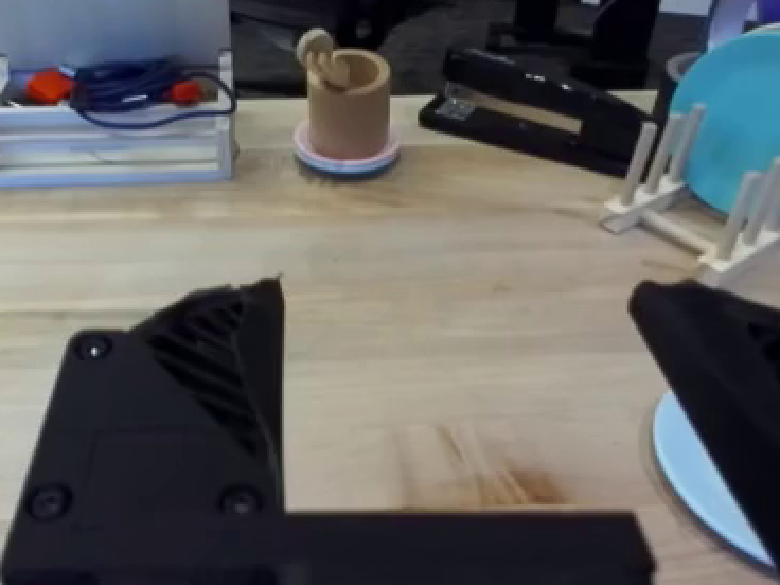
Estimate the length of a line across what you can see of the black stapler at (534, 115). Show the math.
Physical size ≈ 5.9 cm
Endpoints: (524, 152), (546, 74)
Apparent size = √((546 - 524)² + (152 - 74)²) = 81 px
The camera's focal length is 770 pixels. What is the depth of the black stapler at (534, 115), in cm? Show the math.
Depth = focal length · physical size / apparent size = 770 · 5.9 / 81 = 56.1 cm
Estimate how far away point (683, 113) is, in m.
0.505
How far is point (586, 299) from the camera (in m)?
0.445
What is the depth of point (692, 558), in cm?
31.5
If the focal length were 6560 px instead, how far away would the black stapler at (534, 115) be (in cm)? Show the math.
Depth = focal length · physical size / apparent size = 6560 · 5.9 / 81 = 477.8 cm
